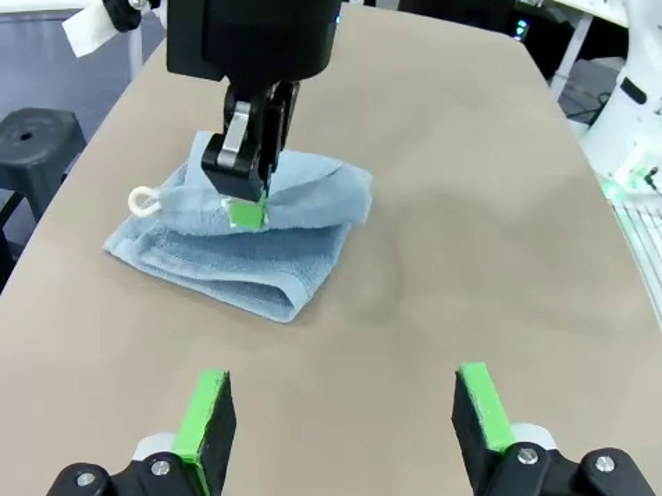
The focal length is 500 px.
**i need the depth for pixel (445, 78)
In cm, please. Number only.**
69.1

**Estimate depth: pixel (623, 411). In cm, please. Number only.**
35.7

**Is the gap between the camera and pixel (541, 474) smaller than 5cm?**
No

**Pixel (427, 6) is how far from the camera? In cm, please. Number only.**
176.3

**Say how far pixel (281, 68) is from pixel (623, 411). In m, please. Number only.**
0.370

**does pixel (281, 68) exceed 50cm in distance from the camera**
No

